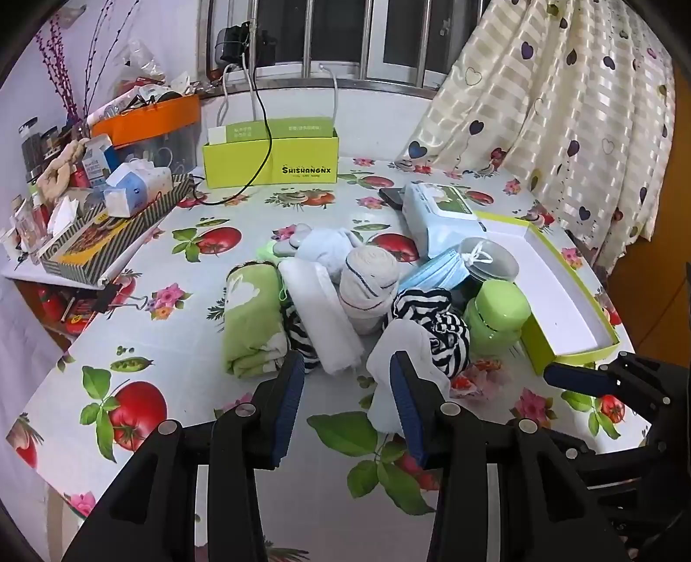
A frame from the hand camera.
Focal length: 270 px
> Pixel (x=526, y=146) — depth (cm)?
55.4
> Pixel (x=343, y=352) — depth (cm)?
19.1
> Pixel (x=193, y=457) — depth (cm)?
6.1
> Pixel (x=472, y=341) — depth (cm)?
21.7
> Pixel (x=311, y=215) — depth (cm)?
40.1
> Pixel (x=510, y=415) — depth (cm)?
17.8
